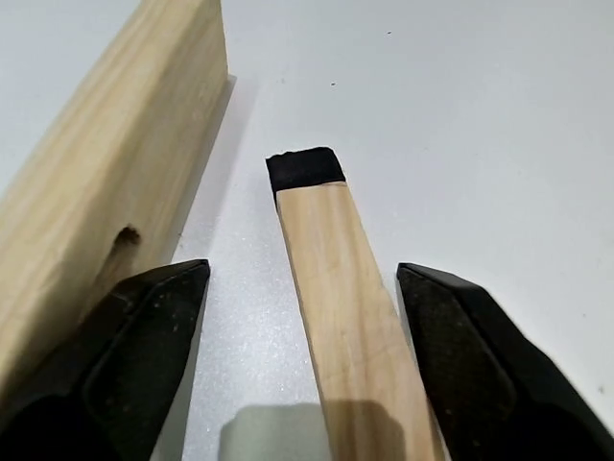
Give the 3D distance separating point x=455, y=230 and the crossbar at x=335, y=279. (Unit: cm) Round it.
About 6 cm, straight-line.
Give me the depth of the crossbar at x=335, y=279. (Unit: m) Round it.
Maybe 0.08 m.
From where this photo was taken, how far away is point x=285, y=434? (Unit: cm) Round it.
I'd estimate 8 cm.
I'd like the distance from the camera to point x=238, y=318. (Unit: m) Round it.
Close to 0.09 m.
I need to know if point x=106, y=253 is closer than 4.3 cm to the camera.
no
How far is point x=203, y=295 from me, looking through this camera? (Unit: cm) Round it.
9 cm from the camera.
